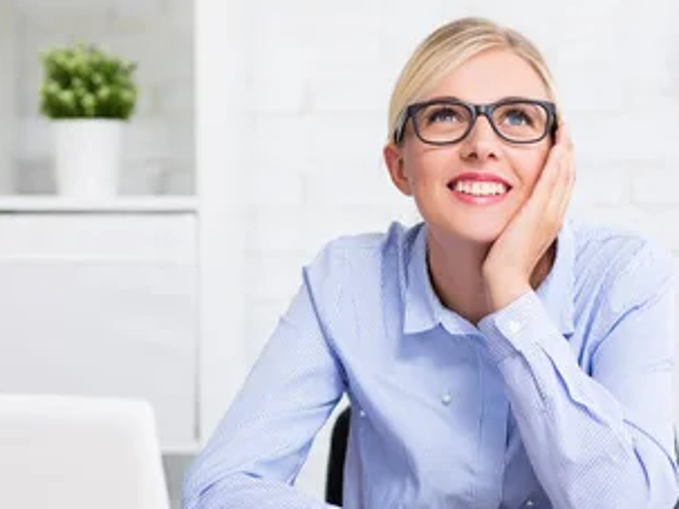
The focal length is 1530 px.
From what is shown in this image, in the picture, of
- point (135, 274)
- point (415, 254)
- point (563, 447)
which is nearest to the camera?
point (563, 447)

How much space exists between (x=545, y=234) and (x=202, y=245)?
102cm

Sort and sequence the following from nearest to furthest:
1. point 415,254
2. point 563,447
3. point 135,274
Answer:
1. point 563,447
2. point 415,254
3. point 135,274

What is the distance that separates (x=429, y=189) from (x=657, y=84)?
4.47 ft

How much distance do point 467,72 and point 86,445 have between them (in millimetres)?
782

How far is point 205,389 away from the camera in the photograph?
2.63 metres

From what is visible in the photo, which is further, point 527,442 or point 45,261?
point 45,261

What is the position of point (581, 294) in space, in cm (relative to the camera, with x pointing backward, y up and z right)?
(-176, -5, 28)

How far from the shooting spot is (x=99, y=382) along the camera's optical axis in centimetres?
265

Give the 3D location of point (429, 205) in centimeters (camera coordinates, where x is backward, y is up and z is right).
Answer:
(-172, 6, 10)

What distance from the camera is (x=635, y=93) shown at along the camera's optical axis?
2.95 meters

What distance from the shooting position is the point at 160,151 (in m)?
3.00

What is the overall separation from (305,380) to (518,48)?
457mm

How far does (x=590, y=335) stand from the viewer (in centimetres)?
174

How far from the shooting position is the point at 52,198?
264 cm

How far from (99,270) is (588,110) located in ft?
3.26

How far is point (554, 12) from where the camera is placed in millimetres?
2955

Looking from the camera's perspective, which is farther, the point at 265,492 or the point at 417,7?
the point at 417,7

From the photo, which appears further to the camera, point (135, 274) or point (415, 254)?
point (135, 274)

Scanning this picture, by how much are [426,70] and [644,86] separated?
1.31m

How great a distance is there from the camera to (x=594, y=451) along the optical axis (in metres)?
1.54

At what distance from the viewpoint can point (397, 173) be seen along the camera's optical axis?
1825mm

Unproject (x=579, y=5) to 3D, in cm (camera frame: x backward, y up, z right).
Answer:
(-295, 48, 46)
